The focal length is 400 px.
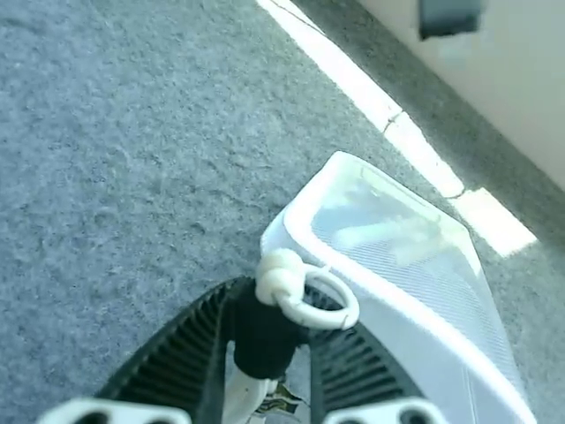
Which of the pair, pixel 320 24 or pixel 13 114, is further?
pixel 320 24

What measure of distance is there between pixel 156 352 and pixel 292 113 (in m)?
0.28

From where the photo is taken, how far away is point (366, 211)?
0.960ft

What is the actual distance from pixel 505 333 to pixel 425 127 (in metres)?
0.21

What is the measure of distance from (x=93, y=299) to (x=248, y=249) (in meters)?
0.09

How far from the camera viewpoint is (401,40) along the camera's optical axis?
18.85 inches

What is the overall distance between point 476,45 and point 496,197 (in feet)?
0.56

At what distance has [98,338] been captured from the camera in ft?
0.66

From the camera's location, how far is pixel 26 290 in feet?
0.66

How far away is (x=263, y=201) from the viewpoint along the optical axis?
28.4cm

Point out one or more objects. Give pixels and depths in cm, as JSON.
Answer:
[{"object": "pouch", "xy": [406, 264], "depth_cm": 27.8}]

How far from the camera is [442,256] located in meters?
0.30

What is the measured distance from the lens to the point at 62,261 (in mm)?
215

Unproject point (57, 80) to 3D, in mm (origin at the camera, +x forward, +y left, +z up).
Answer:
(272, 161, 90)

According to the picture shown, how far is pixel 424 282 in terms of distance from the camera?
0.905ft

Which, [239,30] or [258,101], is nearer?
[258,101]

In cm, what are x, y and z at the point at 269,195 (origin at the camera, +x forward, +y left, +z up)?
(28.9, 1.7, 1.2)

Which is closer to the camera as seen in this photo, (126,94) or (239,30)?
(126,94)
